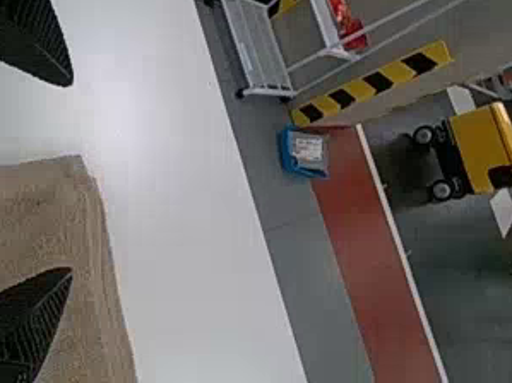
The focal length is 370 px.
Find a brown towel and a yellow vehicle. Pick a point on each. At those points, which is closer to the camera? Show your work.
Brown towel: at (7, 223), depth ≈ 22.1 cm
Yellow vehicle: at (475, 144), depth ≈ 317.9 cm
Depths: 22.1 < 317.9
Closer: brown towel
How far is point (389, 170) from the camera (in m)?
3.003
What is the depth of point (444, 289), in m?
3.052
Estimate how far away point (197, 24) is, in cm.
41.6
